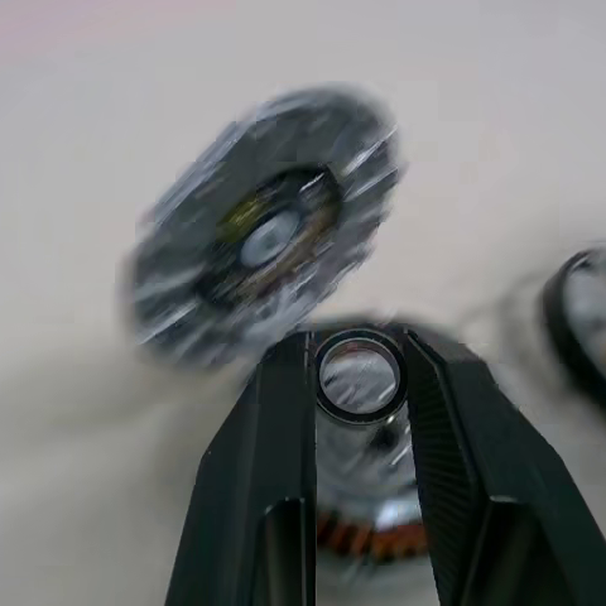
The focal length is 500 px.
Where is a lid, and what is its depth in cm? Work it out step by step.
Location: (279, 208)
Edge pixels: (145, 344), (380, 109)
Size in the image = √((380 − 145)² + (344 − 109)²) = 332 px
Physical size ≈ 8.8 cm
Distance = focal length × physical size ÷ size in the image = 500 × 8.8 ÷ 332 = 13.3 cm
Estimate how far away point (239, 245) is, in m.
0.14
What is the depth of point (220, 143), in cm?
10.6
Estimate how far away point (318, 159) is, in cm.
13.2
